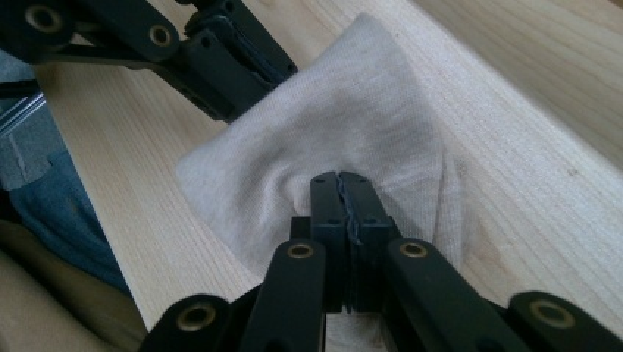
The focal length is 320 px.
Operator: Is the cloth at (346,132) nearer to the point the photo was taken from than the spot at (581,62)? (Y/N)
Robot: Y.
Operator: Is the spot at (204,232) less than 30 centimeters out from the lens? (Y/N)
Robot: Y.
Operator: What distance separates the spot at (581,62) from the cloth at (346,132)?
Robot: 93 millimeters.
